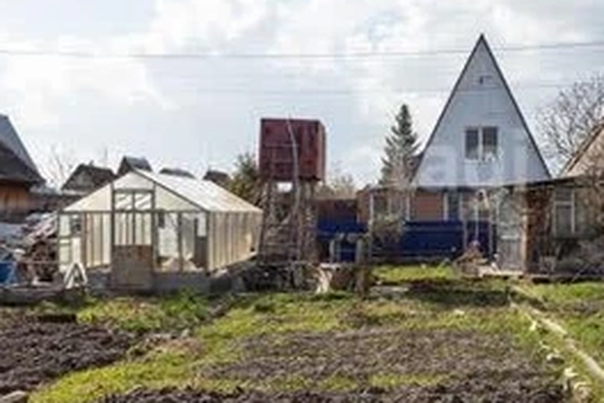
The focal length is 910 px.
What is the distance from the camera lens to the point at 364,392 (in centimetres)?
917

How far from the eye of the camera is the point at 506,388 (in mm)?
9061

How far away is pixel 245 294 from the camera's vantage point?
2220 cm

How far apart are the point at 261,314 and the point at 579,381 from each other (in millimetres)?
9045

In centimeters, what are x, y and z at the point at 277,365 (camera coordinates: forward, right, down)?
(1123, -26, 197)

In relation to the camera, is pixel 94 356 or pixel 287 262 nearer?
pixel 94 356

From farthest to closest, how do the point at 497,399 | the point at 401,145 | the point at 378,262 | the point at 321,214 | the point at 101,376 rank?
1. the point at 401,145
2. the point at 321,214
3. the point at 378,262
4. the point at 101,376
5. the point at 497,399

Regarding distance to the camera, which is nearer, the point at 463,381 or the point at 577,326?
the point at 463,381

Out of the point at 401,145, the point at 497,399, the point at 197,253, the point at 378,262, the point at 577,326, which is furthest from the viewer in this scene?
the point at 401,145

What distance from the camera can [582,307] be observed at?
1681 cm

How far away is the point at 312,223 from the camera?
30195 mm

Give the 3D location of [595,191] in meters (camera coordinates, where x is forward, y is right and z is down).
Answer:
(21.45, 7.15, -0.24)

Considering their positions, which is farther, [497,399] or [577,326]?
[577,326]

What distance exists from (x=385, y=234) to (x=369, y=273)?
1033 centimetres

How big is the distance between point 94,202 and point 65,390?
46.4 ft

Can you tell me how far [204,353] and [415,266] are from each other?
1861cm

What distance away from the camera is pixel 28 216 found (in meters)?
38.3

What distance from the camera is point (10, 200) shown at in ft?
129

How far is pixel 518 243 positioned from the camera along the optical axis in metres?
26.9

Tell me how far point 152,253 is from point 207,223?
1628 millimetres

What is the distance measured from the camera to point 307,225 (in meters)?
29.4

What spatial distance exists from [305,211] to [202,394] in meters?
20.7

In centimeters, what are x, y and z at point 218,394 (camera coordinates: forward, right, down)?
(929, -80, 191)
